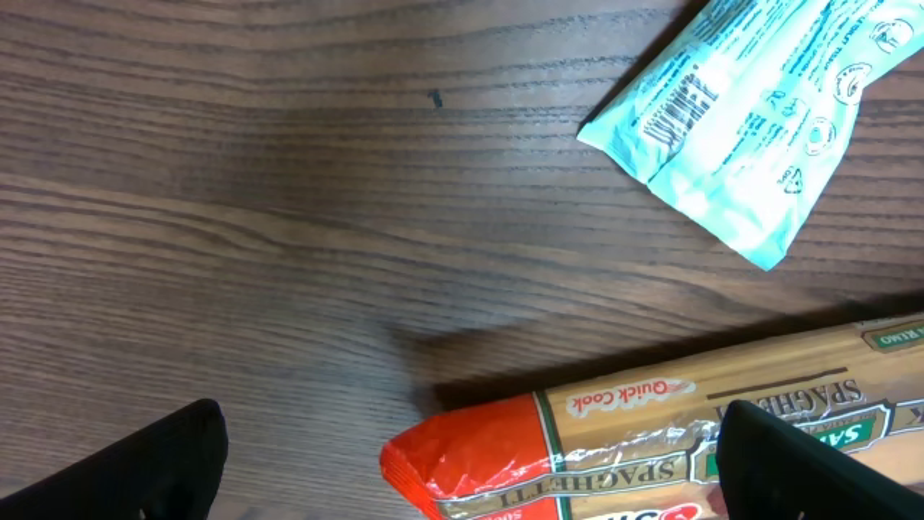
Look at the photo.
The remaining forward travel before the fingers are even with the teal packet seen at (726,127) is 9 centimetres.
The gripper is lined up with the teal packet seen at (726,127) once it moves 9 centimetres right and 4 centimetres up.
